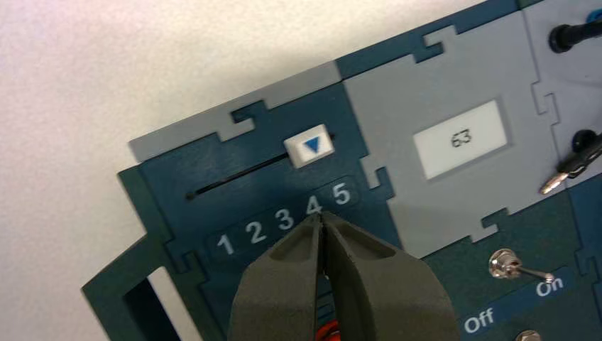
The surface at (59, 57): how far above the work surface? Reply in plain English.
It's 0.0 cm up.
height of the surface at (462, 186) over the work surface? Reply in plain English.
Its height is 8.7 cm.
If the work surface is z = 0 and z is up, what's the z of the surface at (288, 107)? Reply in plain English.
It's 8.8 cm up.
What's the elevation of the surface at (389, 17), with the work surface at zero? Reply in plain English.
Its height is 0.0 cm.
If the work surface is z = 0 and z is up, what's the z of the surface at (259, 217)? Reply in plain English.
It's 8.8 cm up.
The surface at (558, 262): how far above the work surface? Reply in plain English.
It's 8.7 cm up.
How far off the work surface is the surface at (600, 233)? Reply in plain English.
It's 8.7 cm up.
